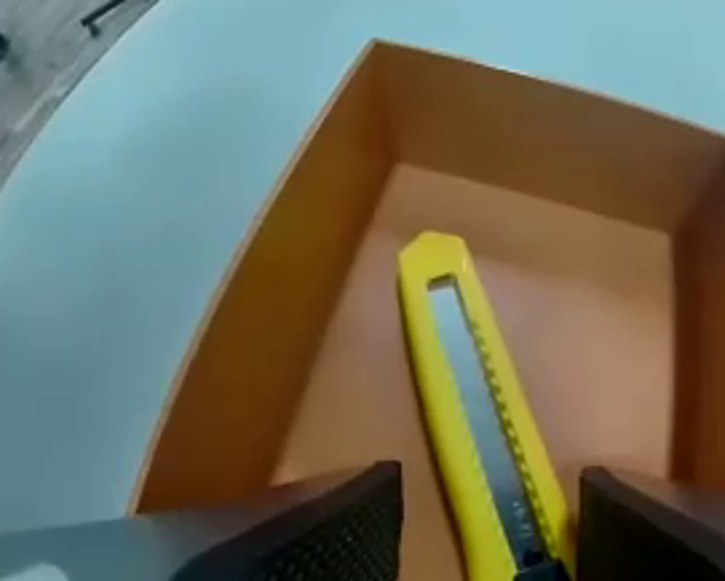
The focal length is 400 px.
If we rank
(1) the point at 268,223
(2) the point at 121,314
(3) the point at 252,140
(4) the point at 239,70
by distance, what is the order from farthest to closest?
(4) the point at 239,70
(3) the point at 252,140
(2) the point at 121,314
(1) the point at 268,223

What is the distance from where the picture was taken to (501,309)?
13.1 cm

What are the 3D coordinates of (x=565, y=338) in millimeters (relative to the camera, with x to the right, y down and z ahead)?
(67, 17, 123)

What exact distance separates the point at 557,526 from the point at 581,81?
208 millimetres

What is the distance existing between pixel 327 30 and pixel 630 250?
0.195 metres

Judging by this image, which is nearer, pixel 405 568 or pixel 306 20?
pixel 405 568

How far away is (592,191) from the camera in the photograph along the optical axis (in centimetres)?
13.0

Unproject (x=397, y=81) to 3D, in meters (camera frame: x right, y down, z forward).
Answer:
(0.008, -0.068, 0.125)

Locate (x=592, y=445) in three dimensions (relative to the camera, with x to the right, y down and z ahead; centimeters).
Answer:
(6.9, 5.0, 10.8)

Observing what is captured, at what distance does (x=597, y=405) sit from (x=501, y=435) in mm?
39

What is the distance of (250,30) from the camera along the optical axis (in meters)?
0.214

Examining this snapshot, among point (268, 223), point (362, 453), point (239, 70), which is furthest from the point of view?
point (239, 70)

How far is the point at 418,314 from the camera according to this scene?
0.123 meters

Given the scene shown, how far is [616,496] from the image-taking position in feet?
0.220

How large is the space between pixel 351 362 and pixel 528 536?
7.4 centimetres

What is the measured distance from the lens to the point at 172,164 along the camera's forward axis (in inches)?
7.02

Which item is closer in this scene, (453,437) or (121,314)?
(453,437)

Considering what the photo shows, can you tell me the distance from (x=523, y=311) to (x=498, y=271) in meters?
0.017

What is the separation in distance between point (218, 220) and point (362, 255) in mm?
61

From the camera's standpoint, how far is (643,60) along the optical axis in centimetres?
18.4

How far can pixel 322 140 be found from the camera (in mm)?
107

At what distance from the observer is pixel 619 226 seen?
135 mm

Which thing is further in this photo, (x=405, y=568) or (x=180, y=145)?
(x=180, y=145)
